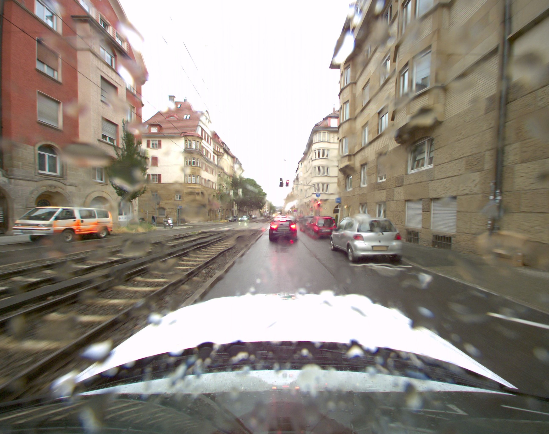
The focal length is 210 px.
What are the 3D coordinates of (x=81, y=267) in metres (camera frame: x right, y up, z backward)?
(-6.19, -1.61, -6.46)

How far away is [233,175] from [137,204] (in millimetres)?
40734

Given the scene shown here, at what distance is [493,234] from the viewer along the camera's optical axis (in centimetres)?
639

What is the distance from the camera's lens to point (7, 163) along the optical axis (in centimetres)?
1244

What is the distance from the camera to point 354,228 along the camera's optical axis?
679cm

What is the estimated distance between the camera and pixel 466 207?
24.6 ft

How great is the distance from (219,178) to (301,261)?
136 ft

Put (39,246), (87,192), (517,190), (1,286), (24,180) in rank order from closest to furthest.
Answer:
(1,286)
(517,190)
(39,246)
(24,180)
(87,192)

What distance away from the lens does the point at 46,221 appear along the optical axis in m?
10.3

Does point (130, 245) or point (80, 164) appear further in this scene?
point (80, 164)

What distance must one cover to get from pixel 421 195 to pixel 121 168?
805 inches

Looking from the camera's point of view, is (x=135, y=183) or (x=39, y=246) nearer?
(x=39, y=246)

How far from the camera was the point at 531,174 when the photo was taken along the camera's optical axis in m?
5.56

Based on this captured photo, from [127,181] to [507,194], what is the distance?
22.1 meters

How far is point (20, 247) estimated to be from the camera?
9.53 m

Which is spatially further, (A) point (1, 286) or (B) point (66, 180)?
(B) point (66, 180)

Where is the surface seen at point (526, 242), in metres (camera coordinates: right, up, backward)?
(6.84, -0.72, -5.66)

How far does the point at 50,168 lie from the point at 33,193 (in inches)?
96.7

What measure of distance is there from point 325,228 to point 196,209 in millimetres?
33074

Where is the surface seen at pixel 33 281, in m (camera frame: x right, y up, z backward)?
(-6.02, -1.61, -5.06)

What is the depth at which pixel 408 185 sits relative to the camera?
35.8ft

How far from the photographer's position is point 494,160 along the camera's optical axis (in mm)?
6417

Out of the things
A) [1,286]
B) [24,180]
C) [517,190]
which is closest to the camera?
[1,286]
